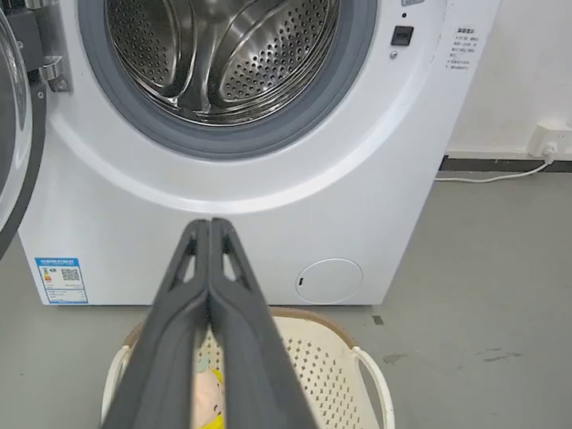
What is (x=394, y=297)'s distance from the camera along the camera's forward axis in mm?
809

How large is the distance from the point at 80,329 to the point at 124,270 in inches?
5.79

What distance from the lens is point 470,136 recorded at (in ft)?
3.949

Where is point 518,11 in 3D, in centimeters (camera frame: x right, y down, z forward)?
(55.9, -49.3, 101.2)

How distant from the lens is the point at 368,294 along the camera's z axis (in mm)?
720

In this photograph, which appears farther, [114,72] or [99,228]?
[99,228]

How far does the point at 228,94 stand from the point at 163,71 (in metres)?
0.147

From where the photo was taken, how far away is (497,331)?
77.7 cm

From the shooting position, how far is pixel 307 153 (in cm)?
54.7

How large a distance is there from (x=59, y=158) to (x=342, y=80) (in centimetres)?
37.8

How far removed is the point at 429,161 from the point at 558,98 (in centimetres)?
86.1

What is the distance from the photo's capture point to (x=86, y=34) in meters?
0.407

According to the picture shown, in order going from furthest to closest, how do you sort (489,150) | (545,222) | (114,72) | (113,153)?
(489,150) > (545,222) > (113,153) > (114,72)

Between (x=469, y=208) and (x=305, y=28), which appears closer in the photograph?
(x=305, y=28)

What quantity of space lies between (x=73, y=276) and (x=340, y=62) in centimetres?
51.0

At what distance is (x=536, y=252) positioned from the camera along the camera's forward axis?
98.8 cm

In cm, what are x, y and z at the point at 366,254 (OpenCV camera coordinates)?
(12.5, 6.5, 65.8)

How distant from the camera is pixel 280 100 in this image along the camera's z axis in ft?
1.746

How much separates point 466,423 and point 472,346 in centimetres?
15.5

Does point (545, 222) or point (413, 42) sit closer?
point (413, 42)

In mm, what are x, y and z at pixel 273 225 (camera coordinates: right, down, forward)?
(-23, 17, 588)

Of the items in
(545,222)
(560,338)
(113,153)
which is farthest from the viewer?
(545,222)

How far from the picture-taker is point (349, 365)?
1.673ft
